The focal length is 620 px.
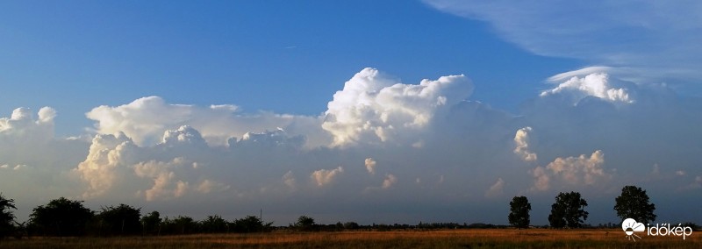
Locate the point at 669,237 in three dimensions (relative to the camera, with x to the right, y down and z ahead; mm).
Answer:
(28228, 10006, 54906)

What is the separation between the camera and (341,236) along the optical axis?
196 ft

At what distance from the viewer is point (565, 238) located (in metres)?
54.6

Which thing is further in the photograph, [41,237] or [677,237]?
[41,237]

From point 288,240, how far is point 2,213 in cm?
3154

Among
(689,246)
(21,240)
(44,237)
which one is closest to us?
(689,246)

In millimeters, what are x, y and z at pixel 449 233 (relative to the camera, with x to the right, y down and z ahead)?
(11378, 12592, 71312)

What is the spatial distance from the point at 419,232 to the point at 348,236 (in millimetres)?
21756

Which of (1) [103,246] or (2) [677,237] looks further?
(2) [677,237]

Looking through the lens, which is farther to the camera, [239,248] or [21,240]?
[21,240]

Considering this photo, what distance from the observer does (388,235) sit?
6125cm

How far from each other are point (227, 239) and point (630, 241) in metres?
32.2

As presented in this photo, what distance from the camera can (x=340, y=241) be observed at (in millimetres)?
47094

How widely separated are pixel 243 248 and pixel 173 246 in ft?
15.5

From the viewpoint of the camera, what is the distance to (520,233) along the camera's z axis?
72.0 metres

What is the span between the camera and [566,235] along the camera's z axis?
208 ft

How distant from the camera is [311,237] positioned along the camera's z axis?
56312 mm

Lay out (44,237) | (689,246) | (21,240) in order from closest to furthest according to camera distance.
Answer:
(689,246), (21,240), (44,237)

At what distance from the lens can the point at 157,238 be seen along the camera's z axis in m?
55.8

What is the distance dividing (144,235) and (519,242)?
4674 cm

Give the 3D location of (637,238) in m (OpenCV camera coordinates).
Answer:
(23.92, 9.49, 51.66)

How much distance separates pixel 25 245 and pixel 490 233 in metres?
47.9

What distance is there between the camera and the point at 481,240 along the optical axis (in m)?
49.2
